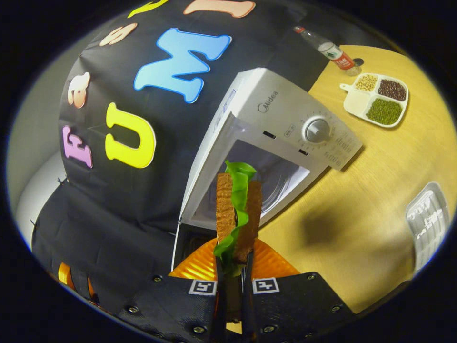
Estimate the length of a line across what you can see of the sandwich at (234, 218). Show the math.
Actual size ≈ 3.5 cm
Edges: (216, 218), (259, 219)
Apparent size = √((259 − 216)² + (219 − 218)²) = 43 px
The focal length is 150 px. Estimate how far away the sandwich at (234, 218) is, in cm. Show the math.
Distance from the camera = focal length × actual size / apparent size = 150 × 3.5 / 43 = 12.2 cm
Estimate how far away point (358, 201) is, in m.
0.198
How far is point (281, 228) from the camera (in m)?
0.369
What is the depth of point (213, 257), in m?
0.098
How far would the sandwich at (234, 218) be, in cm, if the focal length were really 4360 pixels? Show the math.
Distance from the camera = focal length × actual size / apparent size = 4360 × 3.5 / 43 = 354.9 cm
